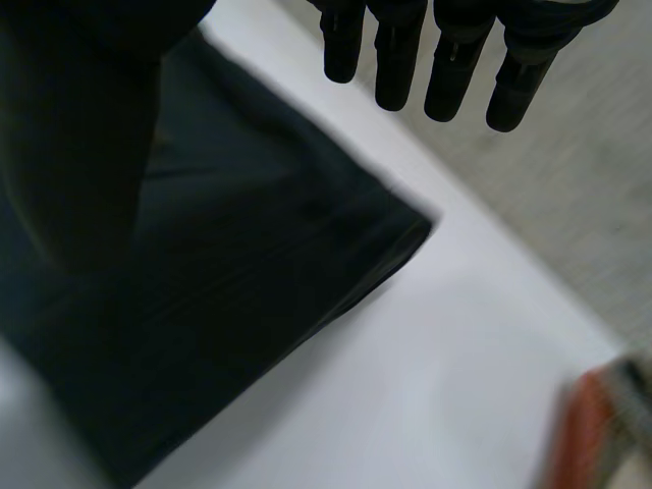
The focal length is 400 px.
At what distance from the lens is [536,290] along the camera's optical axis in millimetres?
499

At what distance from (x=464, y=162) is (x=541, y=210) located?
0.127m

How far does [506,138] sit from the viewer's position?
561mm

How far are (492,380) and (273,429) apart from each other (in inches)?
7.69

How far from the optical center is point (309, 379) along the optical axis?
20.5 centimetres

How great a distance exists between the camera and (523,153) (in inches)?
21.85

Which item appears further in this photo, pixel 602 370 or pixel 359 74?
pixel 359 74

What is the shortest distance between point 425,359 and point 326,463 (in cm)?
11.4

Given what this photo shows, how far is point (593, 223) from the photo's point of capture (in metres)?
0.530

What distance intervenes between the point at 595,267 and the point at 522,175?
15.8 centimetres

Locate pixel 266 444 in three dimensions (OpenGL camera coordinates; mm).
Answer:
(-24, -87, -170)

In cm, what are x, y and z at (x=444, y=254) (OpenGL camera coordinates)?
(12.2, -1.3, -40.2)

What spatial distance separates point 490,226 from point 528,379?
27.6 cm

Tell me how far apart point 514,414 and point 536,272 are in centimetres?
31.8

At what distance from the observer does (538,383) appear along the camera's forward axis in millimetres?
341

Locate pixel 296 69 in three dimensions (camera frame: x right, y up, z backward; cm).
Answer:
(-3.3, 22.0, -51.3)

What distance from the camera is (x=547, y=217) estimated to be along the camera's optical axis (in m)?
0.558

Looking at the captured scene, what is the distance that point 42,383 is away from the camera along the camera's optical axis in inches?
5.46

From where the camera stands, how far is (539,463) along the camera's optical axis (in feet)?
0.882

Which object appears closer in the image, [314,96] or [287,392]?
[287,392]

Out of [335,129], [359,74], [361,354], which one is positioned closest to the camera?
[361,354]

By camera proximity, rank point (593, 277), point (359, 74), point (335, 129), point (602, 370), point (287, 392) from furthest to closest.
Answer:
point (359, 74) → point (593, 277) → point (335, 129) → point (602, 370) → point (287, 392)
